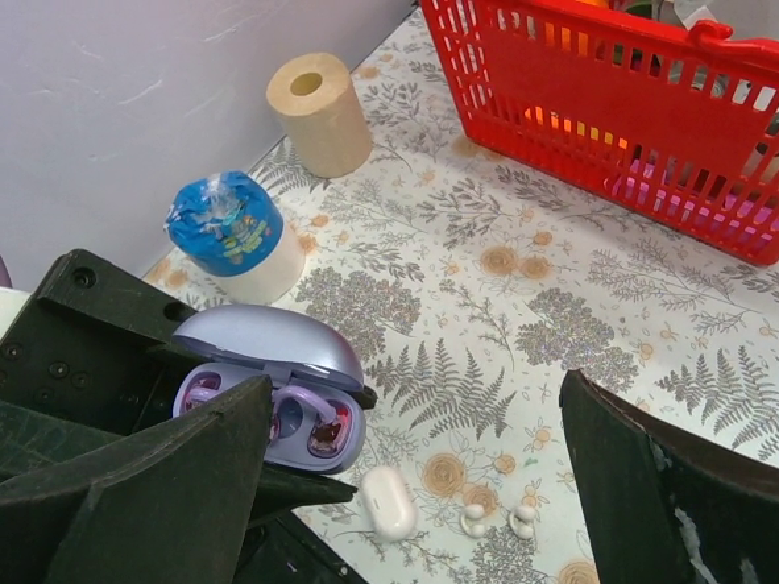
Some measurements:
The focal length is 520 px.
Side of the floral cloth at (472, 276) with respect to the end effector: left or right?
right
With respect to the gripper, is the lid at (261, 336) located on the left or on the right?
left
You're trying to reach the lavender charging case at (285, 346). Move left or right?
left
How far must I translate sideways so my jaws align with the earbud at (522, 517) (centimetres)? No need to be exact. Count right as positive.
9
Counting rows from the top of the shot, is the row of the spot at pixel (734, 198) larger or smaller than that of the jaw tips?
smaller
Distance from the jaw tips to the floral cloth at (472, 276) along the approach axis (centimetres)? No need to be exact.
33
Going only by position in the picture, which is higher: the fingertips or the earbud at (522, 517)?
the fingertips
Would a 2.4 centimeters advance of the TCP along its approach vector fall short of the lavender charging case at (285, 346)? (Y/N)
N
